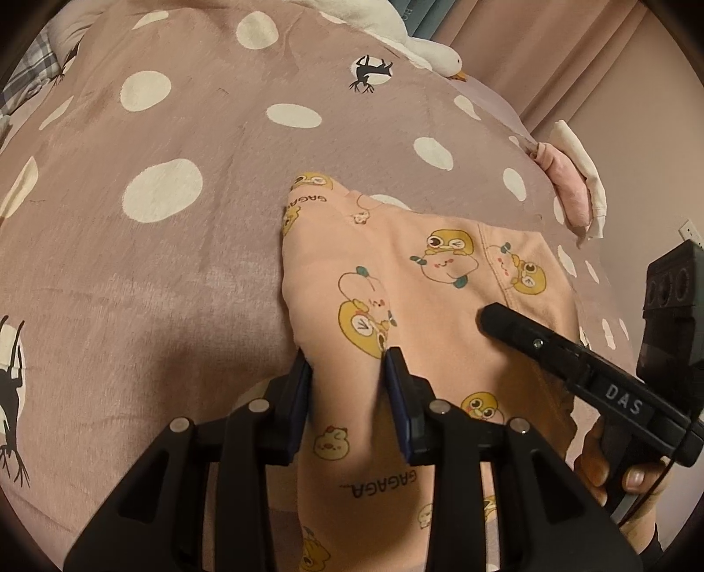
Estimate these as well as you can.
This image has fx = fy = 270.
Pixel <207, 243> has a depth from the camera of 149 millimetres.
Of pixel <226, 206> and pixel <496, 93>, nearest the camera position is pixel <226, 206>.
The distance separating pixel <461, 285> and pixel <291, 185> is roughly 149 millimetres.
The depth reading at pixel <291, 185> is 202 millimetres.
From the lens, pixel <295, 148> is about 234 millimetres away.
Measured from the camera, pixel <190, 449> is 55 millimetres away.
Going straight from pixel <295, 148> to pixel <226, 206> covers 107 millimetres.
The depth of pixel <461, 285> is 152 millimetres.
